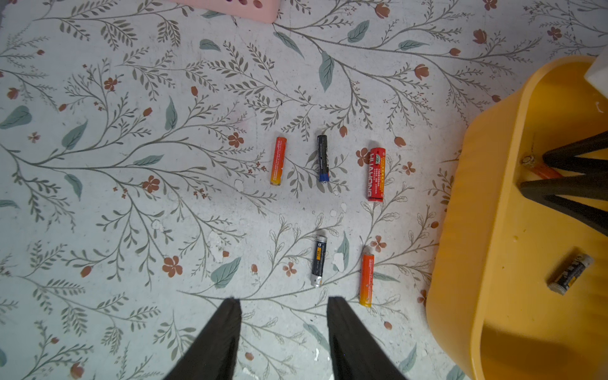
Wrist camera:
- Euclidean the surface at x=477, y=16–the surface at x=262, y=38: 229 mm
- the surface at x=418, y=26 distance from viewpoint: 226 mm
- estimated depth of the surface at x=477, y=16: 226 mm
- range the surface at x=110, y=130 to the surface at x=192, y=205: 110 mm
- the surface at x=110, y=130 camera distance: 212 mm
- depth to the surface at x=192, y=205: 206 mm
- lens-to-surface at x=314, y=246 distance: 203 mm
